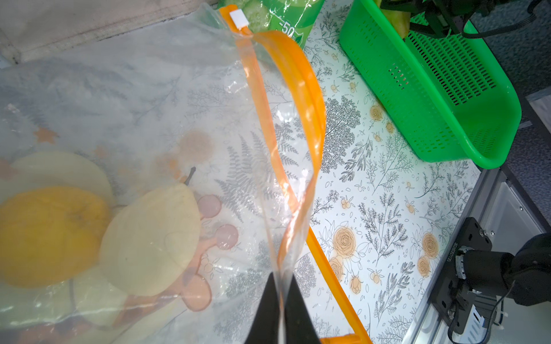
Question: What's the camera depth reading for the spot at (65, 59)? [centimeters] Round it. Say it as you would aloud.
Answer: Twenty-one centimetres.

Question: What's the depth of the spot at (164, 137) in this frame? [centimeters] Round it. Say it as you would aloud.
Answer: Twenty-three centimetres.

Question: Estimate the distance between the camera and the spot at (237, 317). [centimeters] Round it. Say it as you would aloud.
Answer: Twenty-one centimetres.

